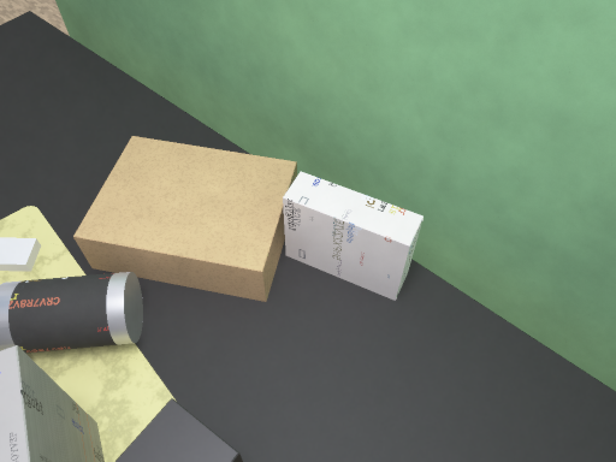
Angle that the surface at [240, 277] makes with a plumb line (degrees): 0
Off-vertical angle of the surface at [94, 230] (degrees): 90
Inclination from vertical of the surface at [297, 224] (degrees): 0
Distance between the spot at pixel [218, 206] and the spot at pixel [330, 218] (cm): 12.5
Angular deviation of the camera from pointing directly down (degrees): 36
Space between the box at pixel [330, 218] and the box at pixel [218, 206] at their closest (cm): 0.6
